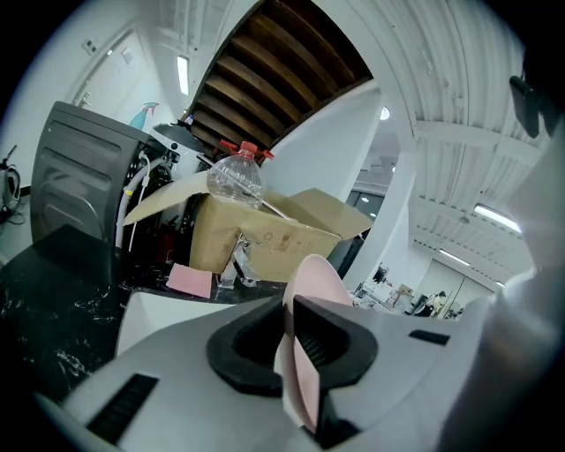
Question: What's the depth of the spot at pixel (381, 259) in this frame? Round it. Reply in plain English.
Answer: That's 1.3 meters.

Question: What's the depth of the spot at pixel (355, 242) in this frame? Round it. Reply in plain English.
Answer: That's 1.5 meters.

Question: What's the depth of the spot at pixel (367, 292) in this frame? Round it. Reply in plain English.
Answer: That's 1.1 meters.

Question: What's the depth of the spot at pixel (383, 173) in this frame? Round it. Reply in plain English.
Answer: That's 4.7 meters.

